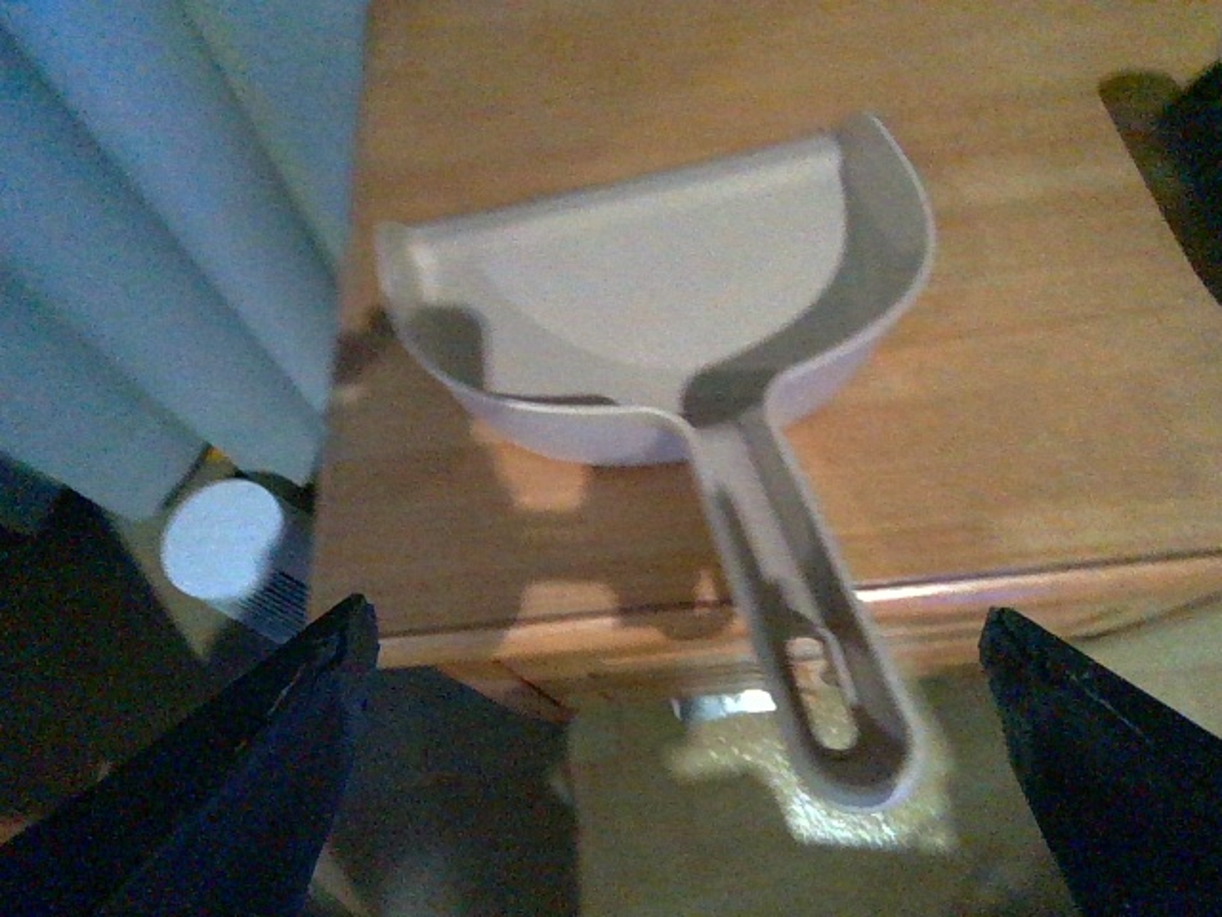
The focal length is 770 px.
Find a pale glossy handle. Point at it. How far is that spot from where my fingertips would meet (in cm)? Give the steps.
Where the fingertips would meet: pixel (677, 630), depth ~ 10.2 cm
Pale glossy handle: pixel (791, 591), depth ~ 24.7 cm
Forward = object depth - fingertip depth = 24.7 - 10.2 = 14.5 cm
Right of the fingertips ~ 5.0 cm
Down from the fingertips ~ 1.8 cm
Straight-line distance = sqrt(forward**2 + right**2 + down**2) = sqrt(14.5**2 + 5.0**2 + 1.8**2) = 15.4 cm
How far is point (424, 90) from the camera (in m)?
0.437
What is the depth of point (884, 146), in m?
0.341
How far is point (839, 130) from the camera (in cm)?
37.8
